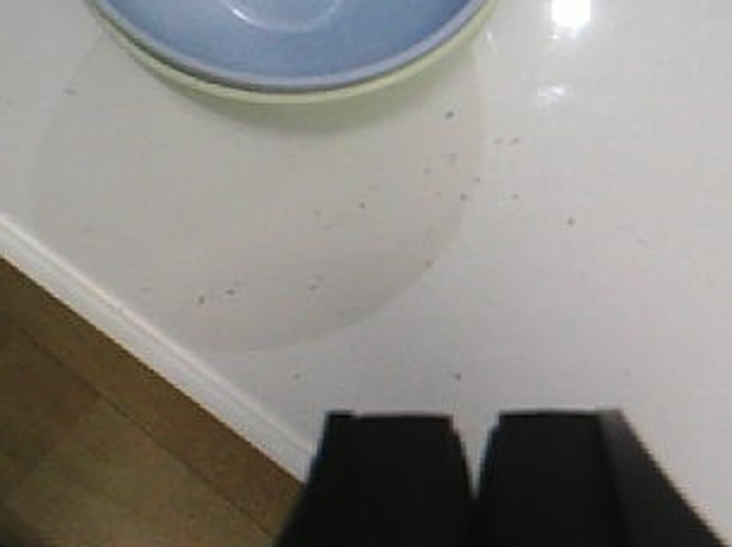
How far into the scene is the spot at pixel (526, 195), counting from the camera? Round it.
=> 37 cm
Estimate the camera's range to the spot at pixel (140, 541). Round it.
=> 114 cm
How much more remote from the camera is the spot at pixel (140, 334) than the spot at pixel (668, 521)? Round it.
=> 26 cm
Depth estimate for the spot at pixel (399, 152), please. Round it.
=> 38 cm
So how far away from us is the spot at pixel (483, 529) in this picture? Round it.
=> 10 cm
